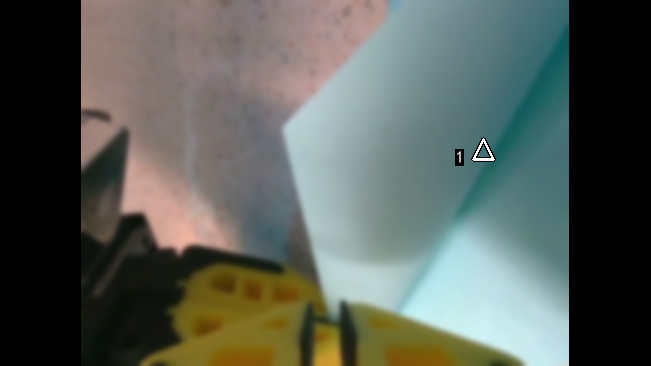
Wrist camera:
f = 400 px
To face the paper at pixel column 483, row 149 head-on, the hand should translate 3.9 centimeters to the right and 3.3 centimeters up.
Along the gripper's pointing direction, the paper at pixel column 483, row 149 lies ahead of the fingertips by 2.5 centimeters.
